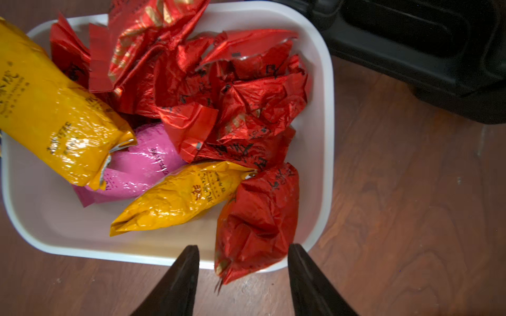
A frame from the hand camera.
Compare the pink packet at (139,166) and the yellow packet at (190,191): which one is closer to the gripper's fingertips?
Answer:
The yellow packet.
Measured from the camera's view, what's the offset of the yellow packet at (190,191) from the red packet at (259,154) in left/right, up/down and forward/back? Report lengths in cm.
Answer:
Left by 5.2 cm; down by 2.6 cm; forward by 0.3 cm.
